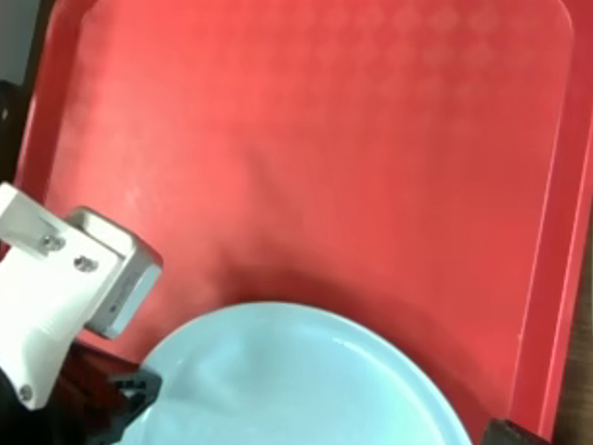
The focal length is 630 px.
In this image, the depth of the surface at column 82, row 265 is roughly 220 millimeters.
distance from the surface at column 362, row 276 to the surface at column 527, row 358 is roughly 78 millimeters
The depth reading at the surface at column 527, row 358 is 295 millimeters.
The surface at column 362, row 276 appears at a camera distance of 319 millimeters.
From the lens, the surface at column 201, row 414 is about 327 millimeters away.
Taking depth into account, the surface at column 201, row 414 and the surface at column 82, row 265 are 139 millimeters apart.
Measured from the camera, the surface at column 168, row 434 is 330 millimeters away.
